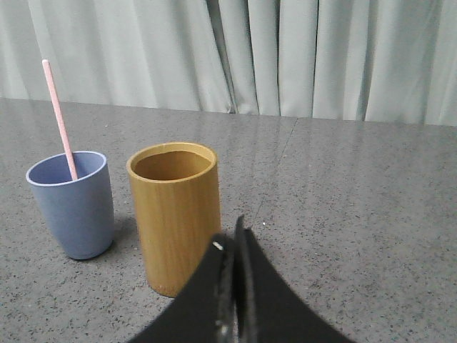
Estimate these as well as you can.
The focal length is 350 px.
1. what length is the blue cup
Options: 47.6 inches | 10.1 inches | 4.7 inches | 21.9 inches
4.7 inches
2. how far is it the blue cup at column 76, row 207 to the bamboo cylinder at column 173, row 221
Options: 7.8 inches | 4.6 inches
4.6 inches
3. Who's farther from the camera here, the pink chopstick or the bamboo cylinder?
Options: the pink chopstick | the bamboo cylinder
the pink chopstick
